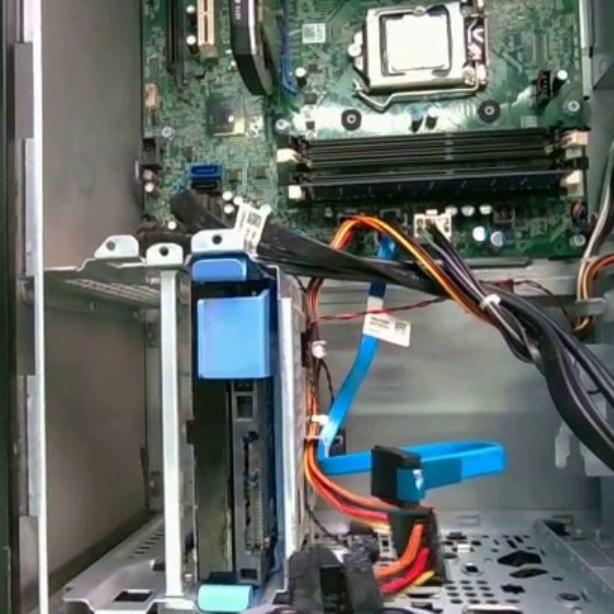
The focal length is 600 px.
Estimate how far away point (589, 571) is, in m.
0.244
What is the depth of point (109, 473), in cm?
28.8
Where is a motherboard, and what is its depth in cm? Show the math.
Position in the image: (417, 103)
Endpoints: (145, 116), (587, 116)
Span in the image = 587 - 145 = 442 px
Physical span ≈ 24.4 cm
Distance from the camera = focal length × physical span / span in the image = 600 × 24.4 / 442 = 33.1 cm
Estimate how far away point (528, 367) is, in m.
0.336
